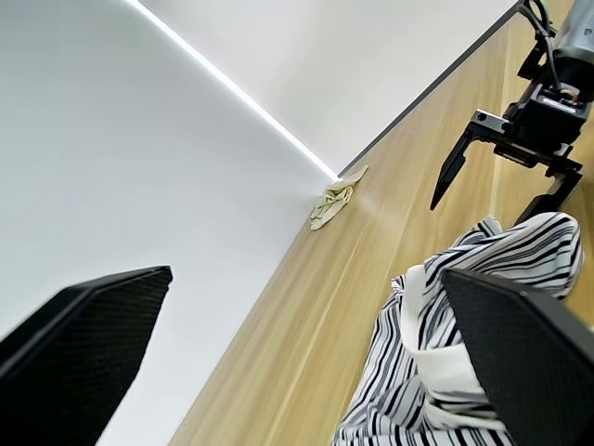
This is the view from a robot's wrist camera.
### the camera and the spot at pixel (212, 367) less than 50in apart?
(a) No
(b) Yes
(b) Yes

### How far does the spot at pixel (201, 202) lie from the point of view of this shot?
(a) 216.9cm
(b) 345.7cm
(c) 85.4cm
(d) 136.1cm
(c) 85.4cm

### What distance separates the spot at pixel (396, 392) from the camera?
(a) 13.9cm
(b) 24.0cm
(b) 24.0cm

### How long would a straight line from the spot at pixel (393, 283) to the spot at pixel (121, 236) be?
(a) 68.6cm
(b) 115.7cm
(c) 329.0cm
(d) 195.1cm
(a) 68.6cm

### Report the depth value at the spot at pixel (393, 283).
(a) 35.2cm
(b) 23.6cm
(a) 35.2cm

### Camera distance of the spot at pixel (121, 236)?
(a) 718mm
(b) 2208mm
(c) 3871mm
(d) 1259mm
(a) 718mm

